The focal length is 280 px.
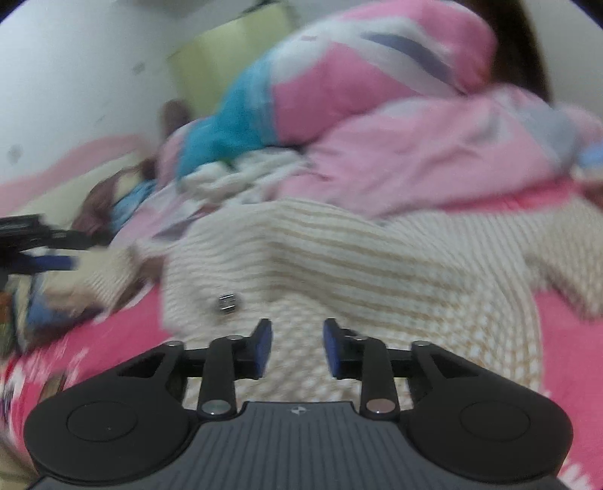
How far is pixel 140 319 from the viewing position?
17.00 inches

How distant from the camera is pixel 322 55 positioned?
0.539 m

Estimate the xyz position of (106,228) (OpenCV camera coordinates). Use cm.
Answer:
(-77.6, -11.7, 90.2)

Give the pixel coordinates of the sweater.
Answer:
(339, 271)

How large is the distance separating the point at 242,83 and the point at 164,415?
2.587 ft

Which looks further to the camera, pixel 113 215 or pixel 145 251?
pixel 113 215

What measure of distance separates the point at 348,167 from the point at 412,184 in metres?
0.167

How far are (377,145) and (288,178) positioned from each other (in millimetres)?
211

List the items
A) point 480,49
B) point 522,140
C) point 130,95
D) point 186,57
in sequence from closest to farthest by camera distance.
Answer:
point 522,140
point 480,49
point 130,95
point 186,57

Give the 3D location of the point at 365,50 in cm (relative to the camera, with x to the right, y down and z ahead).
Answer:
(14.5, -48.1, 50.2)

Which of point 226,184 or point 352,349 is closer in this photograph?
point 352,349

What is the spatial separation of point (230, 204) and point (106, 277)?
0.351 m

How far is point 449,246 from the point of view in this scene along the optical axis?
0.302 metres

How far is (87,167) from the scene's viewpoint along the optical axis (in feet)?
3.397

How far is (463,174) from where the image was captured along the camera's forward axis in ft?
1.314

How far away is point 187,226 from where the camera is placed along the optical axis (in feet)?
2.314

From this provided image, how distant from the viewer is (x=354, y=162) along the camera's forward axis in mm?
558

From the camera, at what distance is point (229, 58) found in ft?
5.453
